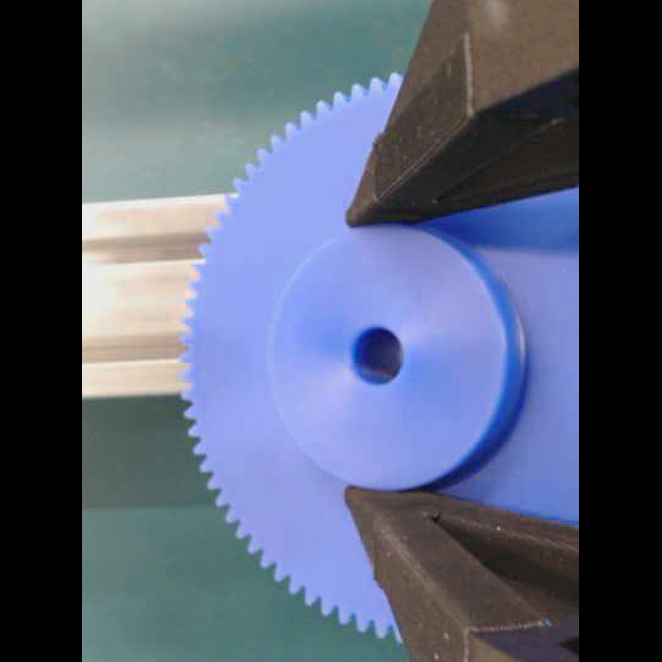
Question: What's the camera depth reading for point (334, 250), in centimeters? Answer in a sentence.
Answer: The depth at point (334, 250) is 16.2 cm.

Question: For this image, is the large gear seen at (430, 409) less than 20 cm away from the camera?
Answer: yes

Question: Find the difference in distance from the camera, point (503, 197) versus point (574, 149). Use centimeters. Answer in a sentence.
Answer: Depth-wise, point (503, 197) exceeds point (574, 149) by 2.1 cm.

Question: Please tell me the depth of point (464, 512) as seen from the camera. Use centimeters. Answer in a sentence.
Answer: As far as I can tell, point (464, 512) is 15.0 cm from the camera.

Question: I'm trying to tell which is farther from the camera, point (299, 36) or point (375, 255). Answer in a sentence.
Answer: Between point (299, 36) and point (375, 255), the object deeper in the scene is point (299, 36).

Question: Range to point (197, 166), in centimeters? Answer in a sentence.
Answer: Looking through the camera, point (197, 166) is about 23.8 cm away.

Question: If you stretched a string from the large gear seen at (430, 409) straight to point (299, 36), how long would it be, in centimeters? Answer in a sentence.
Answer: In the real scene, the large gear seen at (430, 409) and point (299, 36) are separated by 12.4 cm, point to point.

